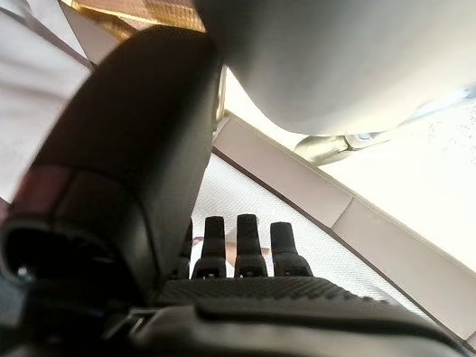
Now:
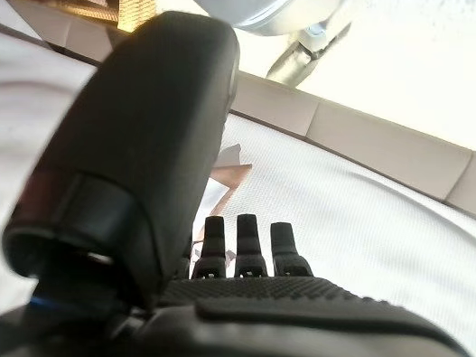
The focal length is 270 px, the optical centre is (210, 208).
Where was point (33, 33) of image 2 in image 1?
[79, 49]
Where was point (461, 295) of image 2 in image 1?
out of view
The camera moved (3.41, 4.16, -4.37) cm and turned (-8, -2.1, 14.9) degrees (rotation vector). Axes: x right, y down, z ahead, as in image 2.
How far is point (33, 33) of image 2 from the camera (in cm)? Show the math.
In image 1: (79, 49)
Lens distortion: small
Without the rotation = (79, 49) rotated by (8, 2.1, -14.9) degrees = (36, 40)
Shift in y = 40 − 33 = 7 px, too small to triangulate
Depth ≈ 53.3 cm
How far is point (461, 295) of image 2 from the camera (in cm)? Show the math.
In image 1: out of view, so can't triangulate
Depth ≈ 31.3 cm
